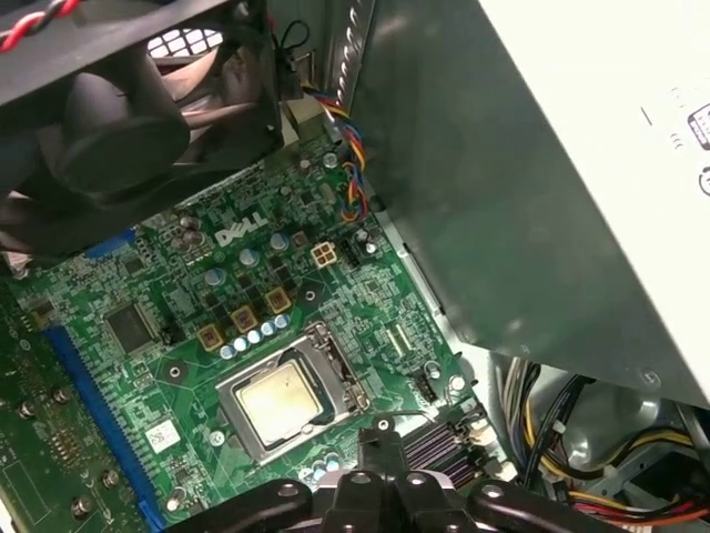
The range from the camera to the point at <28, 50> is 7.6 centimetres.
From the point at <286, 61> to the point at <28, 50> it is 6.6 centimetres.
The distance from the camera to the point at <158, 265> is 21.5 centimetres.
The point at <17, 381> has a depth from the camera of 16.5 centimetres.
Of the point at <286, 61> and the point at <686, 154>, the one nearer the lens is the point at <686, 154>.
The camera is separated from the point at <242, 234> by 22.1 centimetres.
